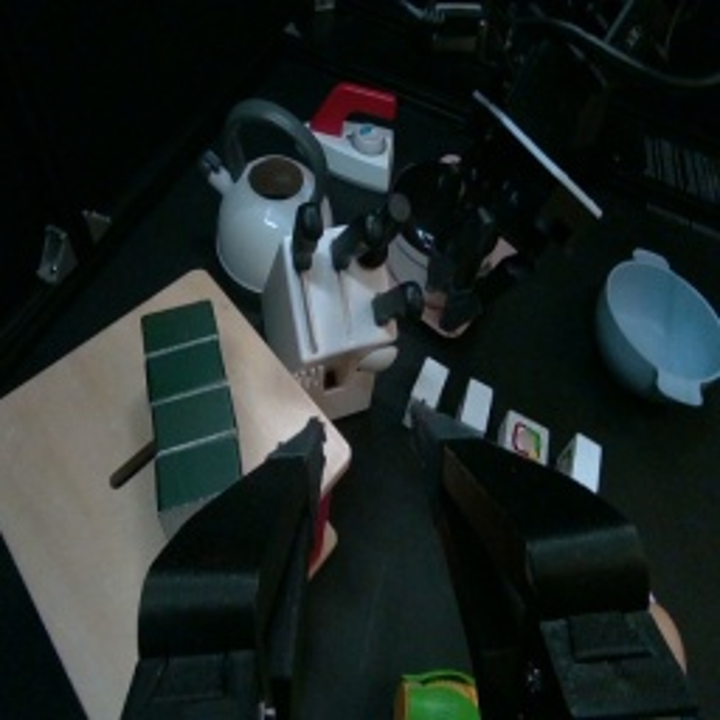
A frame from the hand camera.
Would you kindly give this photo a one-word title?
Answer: Kitchenware
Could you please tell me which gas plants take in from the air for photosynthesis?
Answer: Carbon dioxide
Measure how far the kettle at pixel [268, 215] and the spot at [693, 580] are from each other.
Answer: It's about 44.2 cm.
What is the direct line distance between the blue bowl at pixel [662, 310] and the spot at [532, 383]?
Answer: My estimate is 17.9 cm.
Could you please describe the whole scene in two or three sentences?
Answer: Two black gripper fingers reach over a dark surface holding kitchen-themed items. On the left, a green segmented block rests on a light wooden board, with a white kettle and a knife block with black-handled knives behind it. A row of small white blocks and a light blue bowl are on the right.
